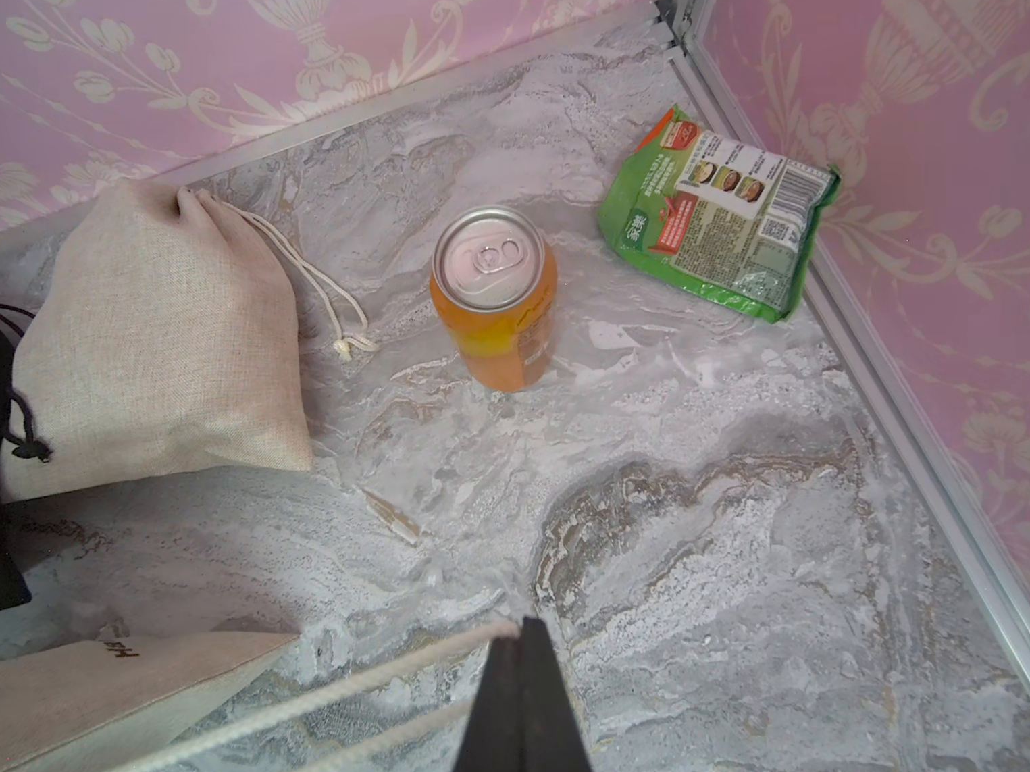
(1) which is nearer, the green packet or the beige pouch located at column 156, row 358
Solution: The green packet and the beige pouch located at column 156, row 358 differ in depth, and the closer of them is the beige pouch.
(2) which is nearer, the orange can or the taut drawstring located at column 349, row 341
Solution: The orange can and the taut drawstring located at column 349, row 341 differ in depth, and the closer of them is the orange can.
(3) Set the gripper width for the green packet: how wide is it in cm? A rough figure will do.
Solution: The span of the green packet from edge to edge is 14 centimetres.
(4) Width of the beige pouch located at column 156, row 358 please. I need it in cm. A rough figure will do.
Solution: To fit around the beige pouch located at column 156, row 358, the fingers should spread 17 centimetres.
